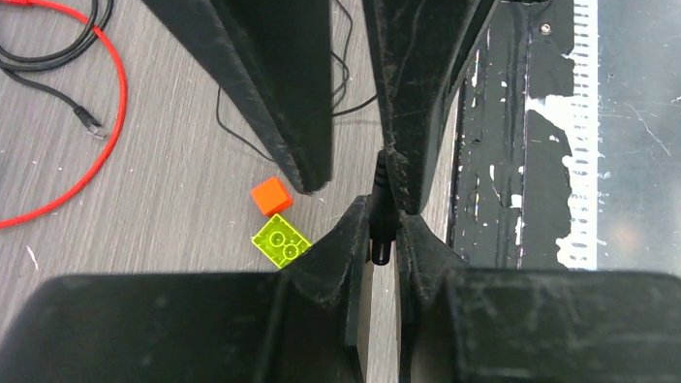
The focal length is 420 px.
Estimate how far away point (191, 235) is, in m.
0.381
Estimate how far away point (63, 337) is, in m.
0.030
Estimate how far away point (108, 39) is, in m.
0.430
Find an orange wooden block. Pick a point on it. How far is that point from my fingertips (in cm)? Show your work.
Where the fingertips would meet: at (381, 203), depth: about 14.9 cm
Orange wooden block: at (269, 194), depth: about 36.4 cm
Forward = object depth - fingertip depth = 36.4 - 14.9 = 21.5 cm
Right of the fingertips: about -10.0 cm
Down from the fingertips: about 1.8 cm
Total distance = sqrt(forward^2 + right^2 + down^2) = sqrt(21.5^2 + (-10.0)^2 + 1.8^2) = 23.8 cm
